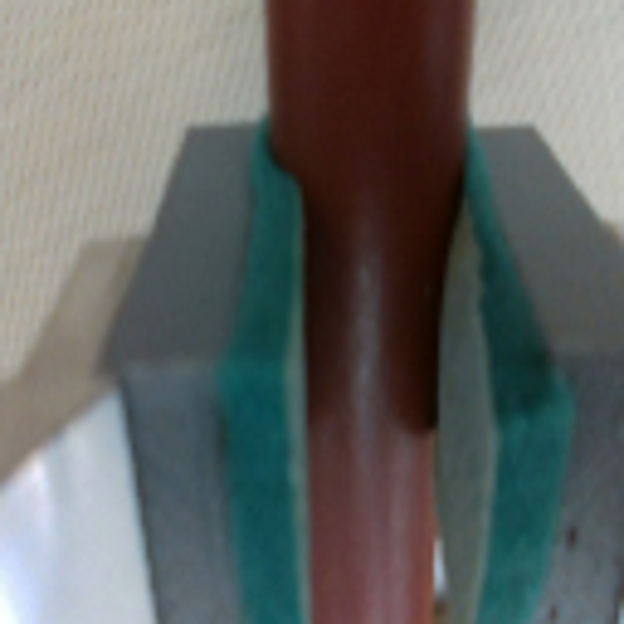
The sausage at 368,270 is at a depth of 7.7 cm.
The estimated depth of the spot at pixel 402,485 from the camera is 8.9 cm.
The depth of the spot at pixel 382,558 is 9.3 cm.
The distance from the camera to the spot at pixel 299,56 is 7.1 cm.
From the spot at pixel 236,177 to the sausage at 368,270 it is 1.9 cm.
